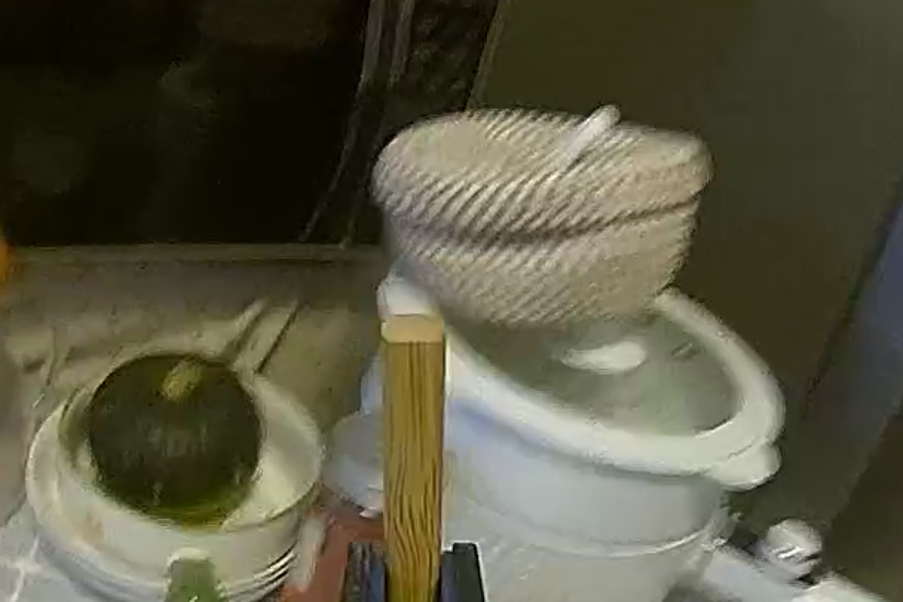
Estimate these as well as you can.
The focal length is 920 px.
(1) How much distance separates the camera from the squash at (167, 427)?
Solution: approx. 47.6 centimeters
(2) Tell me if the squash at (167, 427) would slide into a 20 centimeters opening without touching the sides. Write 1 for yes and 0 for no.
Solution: 1
